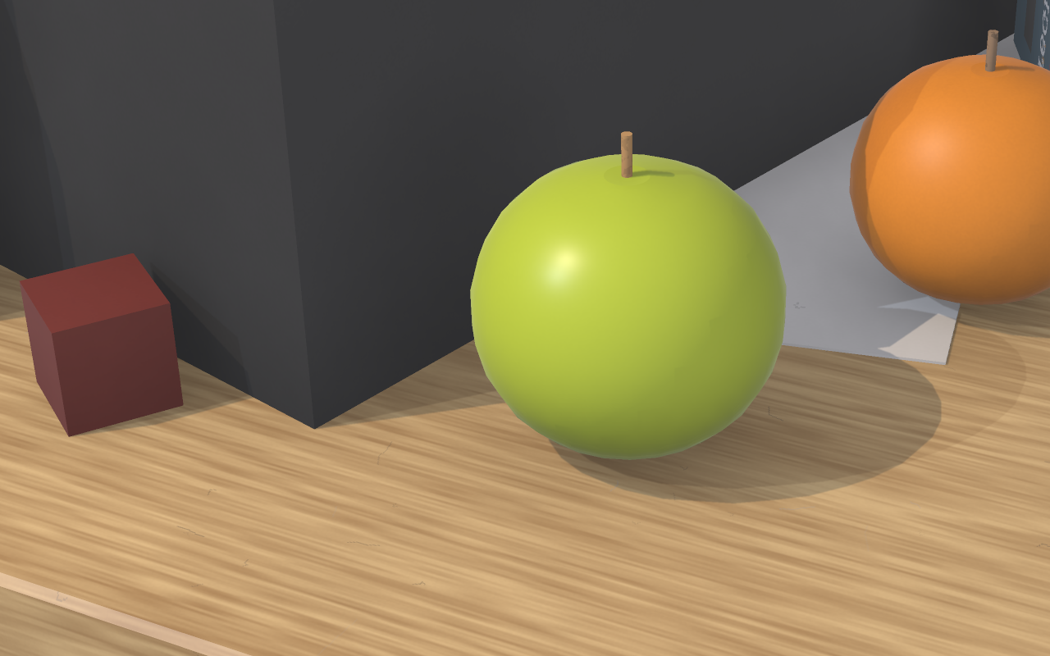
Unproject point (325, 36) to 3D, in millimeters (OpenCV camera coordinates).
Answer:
(-44, -64, 470)

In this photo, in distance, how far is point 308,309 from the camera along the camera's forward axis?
0.495 metres

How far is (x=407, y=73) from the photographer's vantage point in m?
0.494

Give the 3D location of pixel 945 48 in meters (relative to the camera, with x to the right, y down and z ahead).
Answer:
(0.133, -0.089, 0.674)

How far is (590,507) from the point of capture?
47.9cm

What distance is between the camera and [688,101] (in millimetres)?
580

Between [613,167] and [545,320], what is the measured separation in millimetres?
41

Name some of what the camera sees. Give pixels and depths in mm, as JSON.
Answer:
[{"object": "cube", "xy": [102, 343], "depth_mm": 503}]

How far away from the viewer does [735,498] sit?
1.576 ft

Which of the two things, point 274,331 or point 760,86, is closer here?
point 274,331

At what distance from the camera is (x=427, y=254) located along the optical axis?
520mm

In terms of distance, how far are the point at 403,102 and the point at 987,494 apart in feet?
0.528

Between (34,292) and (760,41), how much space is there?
21.4cm

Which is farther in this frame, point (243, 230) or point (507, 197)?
point (507, 197)

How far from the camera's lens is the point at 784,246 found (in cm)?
58.1

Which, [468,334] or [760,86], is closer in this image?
[468,334]

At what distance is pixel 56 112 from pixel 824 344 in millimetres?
202

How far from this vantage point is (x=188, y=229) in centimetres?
51.4
